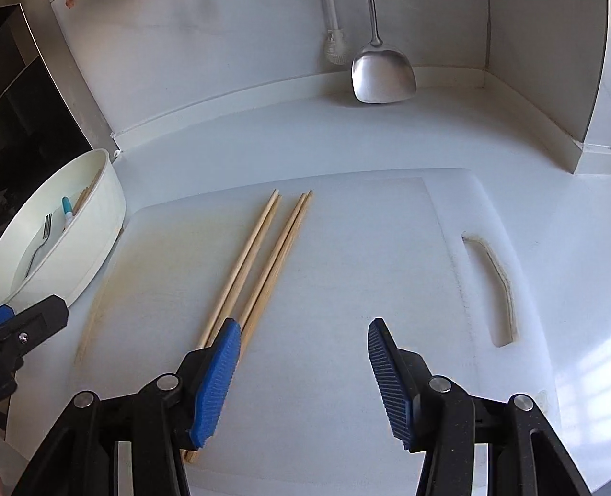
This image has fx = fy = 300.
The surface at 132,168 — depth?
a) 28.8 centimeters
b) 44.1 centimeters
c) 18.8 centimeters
b)
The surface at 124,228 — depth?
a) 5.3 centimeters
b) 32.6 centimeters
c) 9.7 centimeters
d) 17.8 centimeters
b)
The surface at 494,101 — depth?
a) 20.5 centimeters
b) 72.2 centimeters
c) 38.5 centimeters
c)
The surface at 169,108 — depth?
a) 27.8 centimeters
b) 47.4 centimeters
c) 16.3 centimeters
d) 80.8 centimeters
b)
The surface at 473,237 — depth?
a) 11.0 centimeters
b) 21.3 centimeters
b)
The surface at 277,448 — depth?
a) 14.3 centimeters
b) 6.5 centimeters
a)
